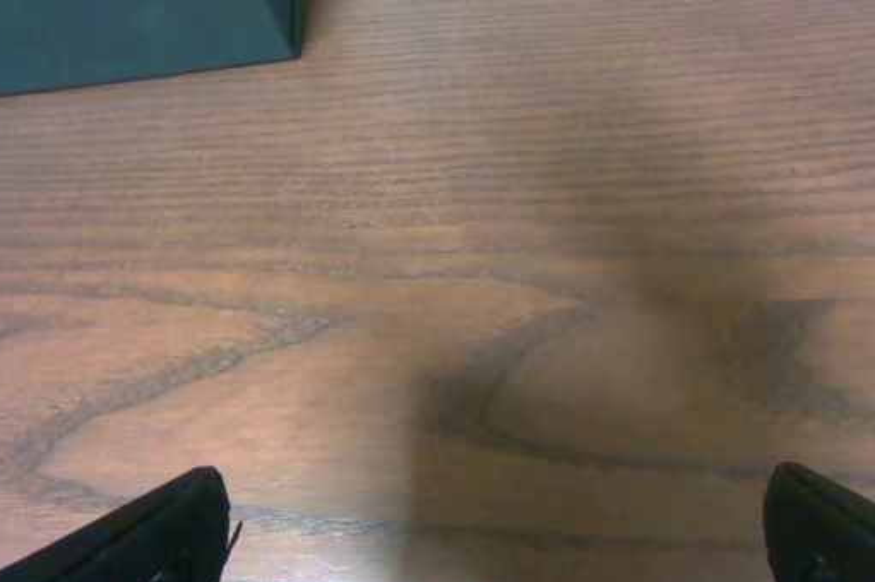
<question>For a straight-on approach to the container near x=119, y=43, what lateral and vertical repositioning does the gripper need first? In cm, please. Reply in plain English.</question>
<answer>13.8 centimetres left and 7.5 centimetres up to line up with the container near x=119, y=43.</answer>
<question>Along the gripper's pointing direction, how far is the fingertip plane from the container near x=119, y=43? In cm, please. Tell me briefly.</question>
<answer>15.3 centimetres ahead.</answer>
